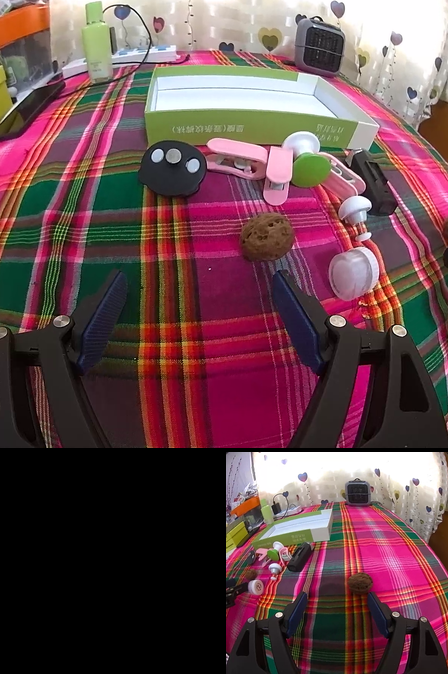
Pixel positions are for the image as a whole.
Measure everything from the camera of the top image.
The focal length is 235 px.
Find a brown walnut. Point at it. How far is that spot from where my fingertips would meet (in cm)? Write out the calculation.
Where the fingertips would meet: at (197, 272), depth ≈ 13.1 cm
Brown walnut: at (267, 236), depth ≈ 11.4 cm
Forward = object depth − fingertip depth = 11.4 − 13.1 = -1.7 cm
Right of the fingertips ≈ 3.5 cm
Down from the fingertips ≈ -2.2 cm
Distance = √(forward² + right² + down²) = √((-1.7)² + 3.5² + (-2.2)²) = 4.5 cm
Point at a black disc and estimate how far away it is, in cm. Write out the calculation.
Position in the image: (172, 168)
Edges: (160, 195), (184, 142)
Span in the image = √((184 − 160)² + (195 − 142)²) = 58 px
Actual span ≈ 4.1 cm
Distance from the camera = focal length × actual span / span in the image = 235 × 4.1 / 58 = 16.6 cm
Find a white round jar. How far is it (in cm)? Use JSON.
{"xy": [353, 272], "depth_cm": 9.7}
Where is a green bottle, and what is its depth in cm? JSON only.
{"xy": [96, 44], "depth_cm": 28.6}
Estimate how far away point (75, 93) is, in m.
0.30
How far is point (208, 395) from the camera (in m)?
0.08
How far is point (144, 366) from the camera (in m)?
0.09
